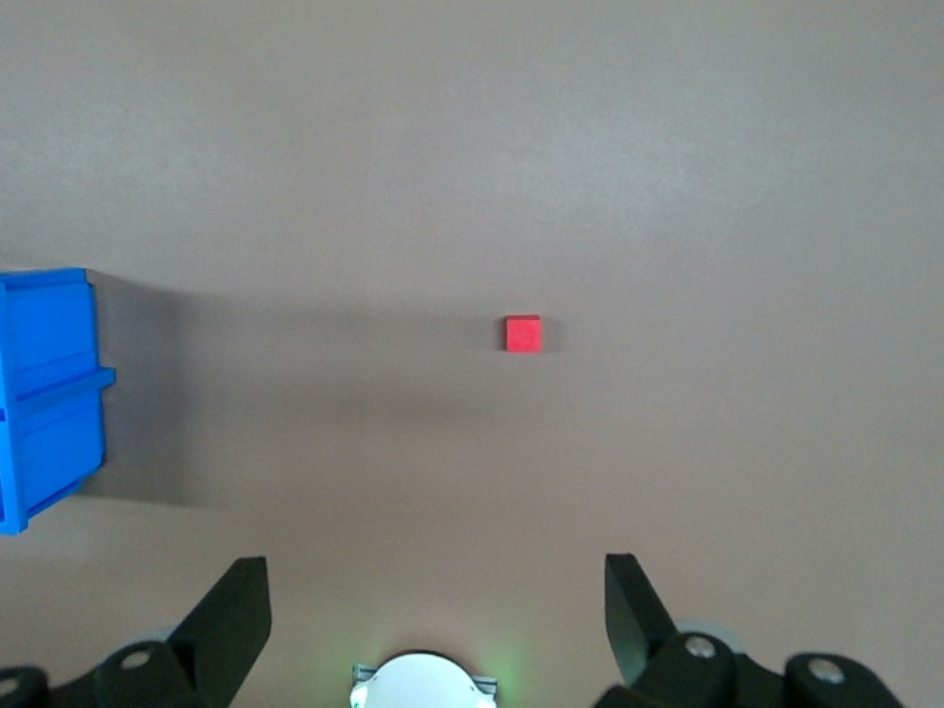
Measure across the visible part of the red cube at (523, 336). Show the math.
Physical size ≈ 4.0 cm
Opposite edges: (523, 314), (523, 353)
Apparent size = 353 − 314 = 39 px
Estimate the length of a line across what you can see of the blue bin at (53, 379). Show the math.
Physical size ≈ 24.9 cm
Opposite edges: (57, 270), (57, 500)
Apparent size = 500 − 270 = 230 px
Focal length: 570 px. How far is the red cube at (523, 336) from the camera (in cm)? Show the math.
Distance from the camera = focal length × physical size / apparent size = 570 × 4.0 / 39 = 58.5 cm
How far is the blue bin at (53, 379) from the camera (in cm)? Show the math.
Distance from the camera = focal length × physical size / apparent size = 570 × 24.9 / 230 = 61.7 cm
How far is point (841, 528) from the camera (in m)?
0.66
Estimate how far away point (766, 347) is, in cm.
62.1
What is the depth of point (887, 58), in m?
0.55
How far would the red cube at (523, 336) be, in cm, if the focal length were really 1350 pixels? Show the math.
Distance from the camera = focal length × physical size / apparent size = 1350 × 4.0 / 39 = 138.5 cm
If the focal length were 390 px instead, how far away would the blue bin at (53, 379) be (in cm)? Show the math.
Distance from the camera = focal length × physical size / apparent size = 390 × 24.9 / 230 = 42.2 cm
